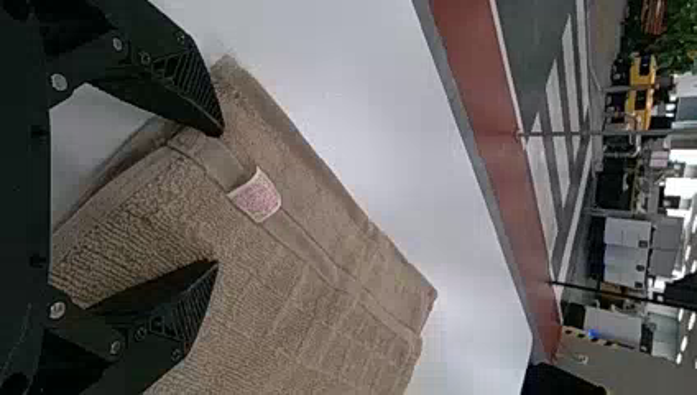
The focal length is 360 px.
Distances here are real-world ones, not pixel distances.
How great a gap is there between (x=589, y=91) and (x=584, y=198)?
1921mm

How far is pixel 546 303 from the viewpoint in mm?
4857

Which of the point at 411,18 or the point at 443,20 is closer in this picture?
the point at 411,18

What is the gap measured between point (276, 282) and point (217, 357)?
5.3 centimetres

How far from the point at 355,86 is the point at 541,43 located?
4.04 m

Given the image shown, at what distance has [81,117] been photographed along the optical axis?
0.15 metres

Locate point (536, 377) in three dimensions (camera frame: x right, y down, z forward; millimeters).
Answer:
(2156, 2082, 4041)

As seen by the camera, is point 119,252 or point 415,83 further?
point 415,83

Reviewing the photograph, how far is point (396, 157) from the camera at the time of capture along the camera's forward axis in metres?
0.32

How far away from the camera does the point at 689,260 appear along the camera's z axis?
7045mm

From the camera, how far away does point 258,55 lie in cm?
20.6

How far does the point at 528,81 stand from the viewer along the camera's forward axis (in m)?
3.28

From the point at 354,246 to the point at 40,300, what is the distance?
0.21m

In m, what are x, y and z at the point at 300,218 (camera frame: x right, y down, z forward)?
(-0.032, 0.015, 0.236)

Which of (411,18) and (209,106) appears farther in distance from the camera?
(411,18)

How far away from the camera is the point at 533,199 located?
12.610ft

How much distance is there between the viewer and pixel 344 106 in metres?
0.26

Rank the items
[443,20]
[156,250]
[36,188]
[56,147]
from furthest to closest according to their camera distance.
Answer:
[443,20], [156,250], [56,147], [36,188]

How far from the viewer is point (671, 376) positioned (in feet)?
15.70

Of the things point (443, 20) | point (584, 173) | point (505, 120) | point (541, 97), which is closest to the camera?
point (443, 20)

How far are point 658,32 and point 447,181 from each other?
9840mm

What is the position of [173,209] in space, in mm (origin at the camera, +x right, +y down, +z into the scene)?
(-85, 7, 172)

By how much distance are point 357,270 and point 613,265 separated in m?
9.23
